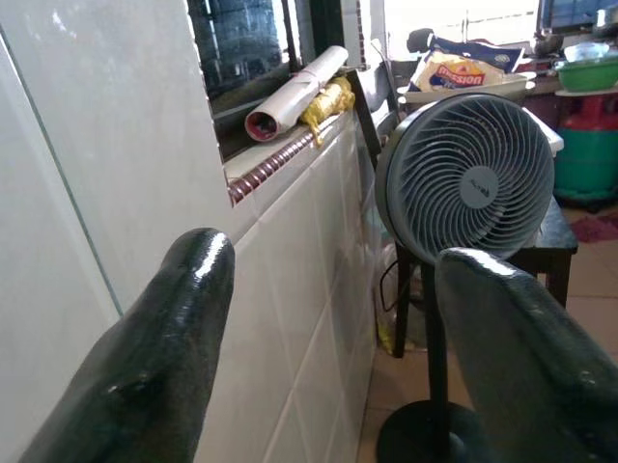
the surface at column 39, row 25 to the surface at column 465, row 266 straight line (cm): 21.9
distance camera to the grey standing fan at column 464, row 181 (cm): 53.6
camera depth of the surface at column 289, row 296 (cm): 49.1
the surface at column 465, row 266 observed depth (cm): 8.8
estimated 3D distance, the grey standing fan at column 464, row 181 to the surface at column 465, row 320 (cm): 48.9
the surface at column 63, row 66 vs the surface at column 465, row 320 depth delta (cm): 10.9
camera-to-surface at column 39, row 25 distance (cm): 18.7
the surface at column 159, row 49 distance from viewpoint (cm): 26.5
